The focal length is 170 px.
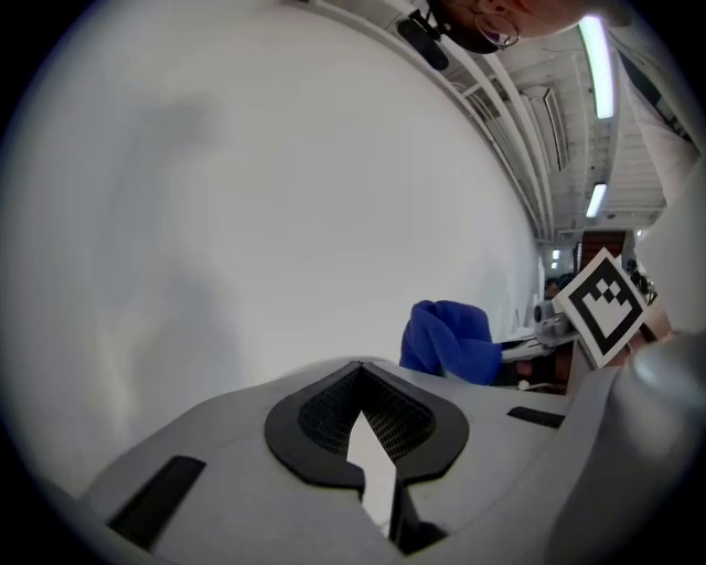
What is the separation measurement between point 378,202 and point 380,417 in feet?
1.94

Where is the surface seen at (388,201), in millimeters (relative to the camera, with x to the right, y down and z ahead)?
(116, -292, 569)

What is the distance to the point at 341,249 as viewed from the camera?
0.49 m

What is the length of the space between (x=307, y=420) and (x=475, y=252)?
120.7 centimetres

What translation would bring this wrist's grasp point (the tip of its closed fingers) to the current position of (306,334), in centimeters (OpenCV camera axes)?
(-15.4, 10.2, 34.4)

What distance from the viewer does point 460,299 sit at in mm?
855

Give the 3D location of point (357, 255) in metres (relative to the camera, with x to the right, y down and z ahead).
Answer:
(0.003, -0.081, 0.520)

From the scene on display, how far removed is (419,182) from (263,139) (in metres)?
0.62

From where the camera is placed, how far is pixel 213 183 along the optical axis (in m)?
0.30

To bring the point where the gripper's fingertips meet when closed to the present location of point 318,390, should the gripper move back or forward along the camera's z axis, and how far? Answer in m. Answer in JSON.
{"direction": "back", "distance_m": 0.040}

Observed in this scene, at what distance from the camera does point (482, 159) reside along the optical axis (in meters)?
1.08

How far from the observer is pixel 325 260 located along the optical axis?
1.539ft

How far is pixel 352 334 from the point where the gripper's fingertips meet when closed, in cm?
43.7

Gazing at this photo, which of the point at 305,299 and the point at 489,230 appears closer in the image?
the point at 305,299

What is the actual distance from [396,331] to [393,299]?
0.13 metres

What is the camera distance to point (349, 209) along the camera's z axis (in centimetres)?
49.4

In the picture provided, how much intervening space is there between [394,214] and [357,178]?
0.608 ft

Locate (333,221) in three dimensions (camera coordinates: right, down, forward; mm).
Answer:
(-69, -176, 472)

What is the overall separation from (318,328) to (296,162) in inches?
19.15

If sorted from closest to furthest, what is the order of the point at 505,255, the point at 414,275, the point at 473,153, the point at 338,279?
the point at 338,279 → the point at 414,275 → the point at 473,153 → the point at 505,255

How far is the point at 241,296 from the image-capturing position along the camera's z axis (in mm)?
367

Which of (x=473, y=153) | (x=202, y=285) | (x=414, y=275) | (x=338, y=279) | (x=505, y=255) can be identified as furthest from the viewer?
(x=505, y=255)

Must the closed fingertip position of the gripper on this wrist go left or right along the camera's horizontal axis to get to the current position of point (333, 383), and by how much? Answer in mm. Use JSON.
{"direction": "left", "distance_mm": 20}

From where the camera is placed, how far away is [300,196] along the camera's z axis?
0.42m

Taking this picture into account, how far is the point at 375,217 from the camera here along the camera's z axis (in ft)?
1.79

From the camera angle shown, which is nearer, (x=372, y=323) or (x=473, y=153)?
(x=372, y=323)

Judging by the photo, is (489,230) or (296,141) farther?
(489,230)
